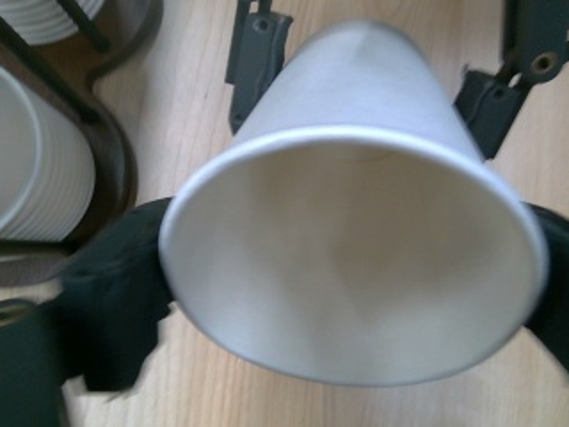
farther one between the cup near (x=354, y=267) and the spot at pixel (x=205, y=324) = cup near (x=354, y=267)
the spot at pixel (x=267, y=54) distance from lens (cm) = 11
the spot at pixel (x=221, y=226) depth value (cm) = 9
measured depth of the spot at pixel (x=402, y=337) (cm) = 9
camera range to the spot at pixel (x=445, y=402) (cm) = 20
the spot at pixel (x=445, y=402) → the cup near (x=354, y=267) length (cm) = 14
distance from the spot at pixel (x=221, y=226) to the spot at pixel (x=205, y=324) (cm) = 2
